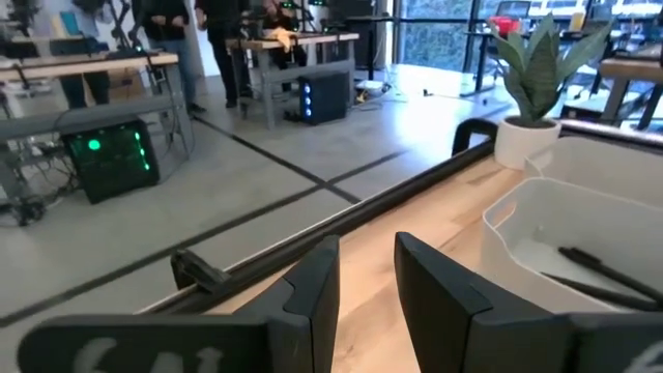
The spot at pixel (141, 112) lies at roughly 2.3m from the camera.
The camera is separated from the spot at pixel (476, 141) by 0.7m.
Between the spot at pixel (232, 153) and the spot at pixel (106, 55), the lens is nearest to the spot at pixel (106, 55).
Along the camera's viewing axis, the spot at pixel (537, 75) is 0.5m out.
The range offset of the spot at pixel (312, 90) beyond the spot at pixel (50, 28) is 1.0m.
